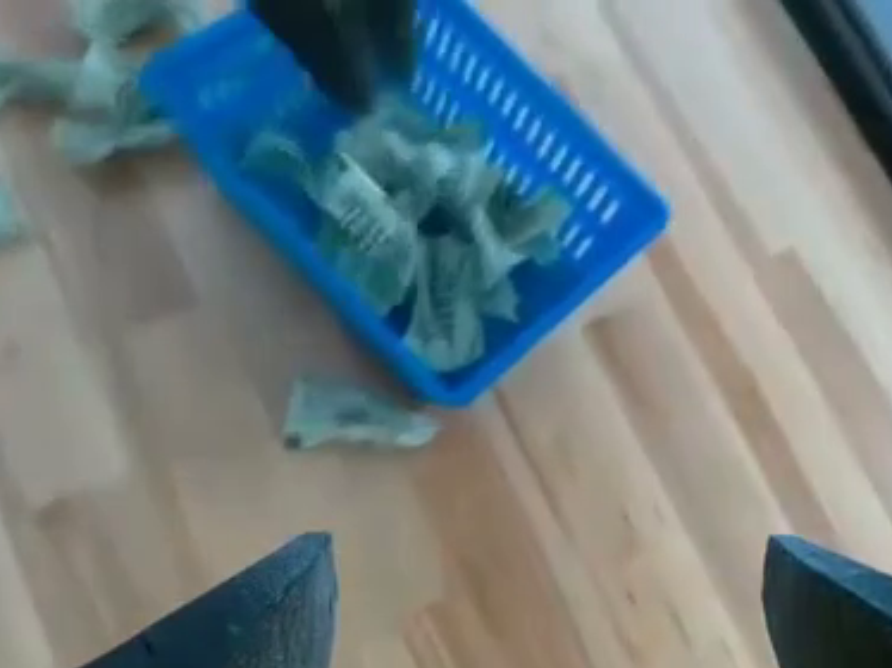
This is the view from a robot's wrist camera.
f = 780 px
Which vertical adjustment, up or down in the camera picture, aims the jaws straight at the blue basket located at [223, 82]? Answer in JSON.
Answer:
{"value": "up"}
What distance along the pointing axis separates the jaws from the blue basket located at [223, 82] (metres)? Answer in JSON.
Answer:
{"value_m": 0.198}
Lateral shift needed to align the end effector with the blue basket located at [223, 82] (metres)? Answer in JSON. Use signs: + is left.
Answer:
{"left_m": 0.103}
